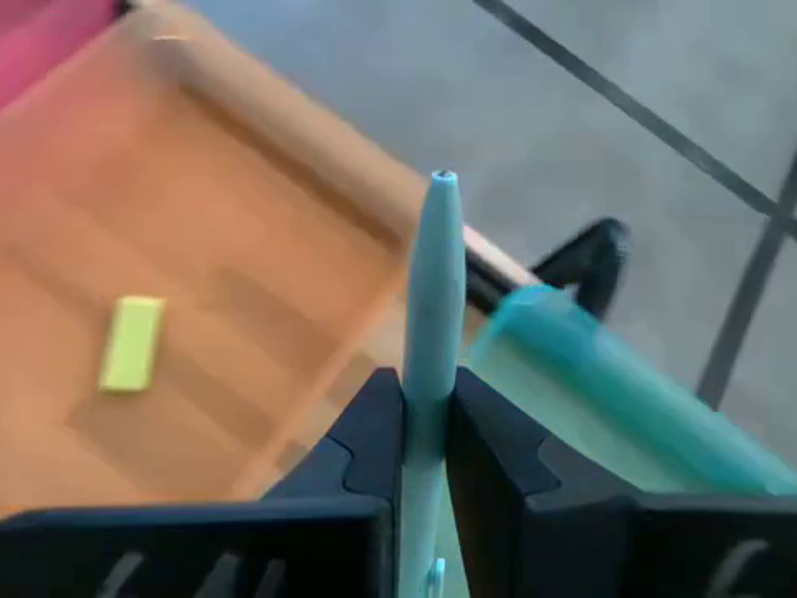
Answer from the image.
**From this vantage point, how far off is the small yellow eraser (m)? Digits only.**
0.274

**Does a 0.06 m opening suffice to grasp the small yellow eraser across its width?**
yep

